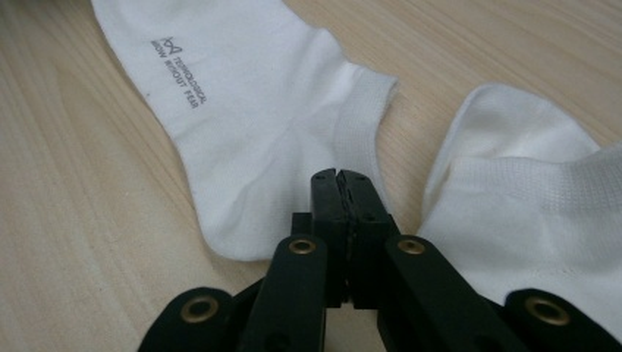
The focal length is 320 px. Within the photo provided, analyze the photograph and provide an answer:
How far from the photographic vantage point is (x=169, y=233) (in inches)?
4.43

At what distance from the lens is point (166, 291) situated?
0.10m

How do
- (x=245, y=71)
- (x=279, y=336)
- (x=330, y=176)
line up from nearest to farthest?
(x=279, y=336), (x=330, y=176), (x=245, y=71)

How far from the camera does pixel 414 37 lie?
15.2cm

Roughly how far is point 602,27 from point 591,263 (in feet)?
0.45

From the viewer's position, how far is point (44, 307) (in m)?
0.10

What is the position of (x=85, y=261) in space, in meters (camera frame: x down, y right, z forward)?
(0.030, -0.077, 0.109)

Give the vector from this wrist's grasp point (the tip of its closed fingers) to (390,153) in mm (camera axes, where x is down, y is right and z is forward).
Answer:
(-15, 23, 14)

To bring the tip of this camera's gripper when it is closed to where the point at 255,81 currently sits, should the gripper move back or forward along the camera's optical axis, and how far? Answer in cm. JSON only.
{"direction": "forward", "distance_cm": 2.7}

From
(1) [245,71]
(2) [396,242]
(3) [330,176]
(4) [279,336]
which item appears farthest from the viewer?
(1) [245,71]

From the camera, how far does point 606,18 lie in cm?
15.8

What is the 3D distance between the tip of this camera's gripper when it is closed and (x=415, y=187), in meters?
0.03

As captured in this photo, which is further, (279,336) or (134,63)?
(134,63)

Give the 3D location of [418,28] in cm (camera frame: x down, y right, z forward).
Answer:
(-7.2, 5.3, 15.5)

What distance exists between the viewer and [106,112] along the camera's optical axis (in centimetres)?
13.4

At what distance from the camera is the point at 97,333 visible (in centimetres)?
9.9

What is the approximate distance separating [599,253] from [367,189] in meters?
0.06

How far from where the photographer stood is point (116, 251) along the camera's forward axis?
0.11 meters

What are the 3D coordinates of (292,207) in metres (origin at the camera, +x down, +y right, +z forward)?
(0.010, -0.005, 0.096)

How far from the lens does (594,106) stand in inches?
5.36

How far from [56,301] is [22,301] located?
0.01 m

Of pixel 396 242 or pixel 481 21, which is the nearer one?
pixel 396 242

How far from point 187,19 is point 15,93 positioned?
81 mm

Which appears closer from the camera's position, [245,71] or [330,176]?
[330,176]

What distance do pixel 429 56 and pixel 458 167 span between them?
0.08 meters

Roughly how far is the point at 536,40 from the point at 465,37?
3.4 centimetres

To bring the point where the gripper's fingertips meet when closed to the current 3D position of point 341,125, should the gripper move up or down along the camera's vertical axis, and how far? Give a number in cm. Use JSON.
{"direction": "up", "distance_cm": 2.4}
